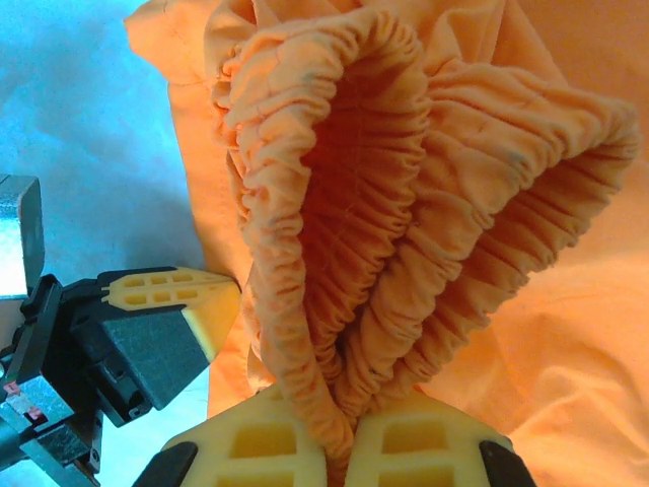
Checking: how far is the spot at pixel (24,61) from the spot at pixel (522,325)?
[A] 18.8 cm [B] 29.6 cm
B
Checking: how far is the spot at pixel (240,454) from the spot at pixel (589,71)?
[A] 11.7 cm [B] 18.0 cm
B
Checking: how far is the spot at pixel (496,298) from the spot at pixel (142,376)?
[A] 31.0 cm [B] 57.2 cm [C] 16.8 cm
C
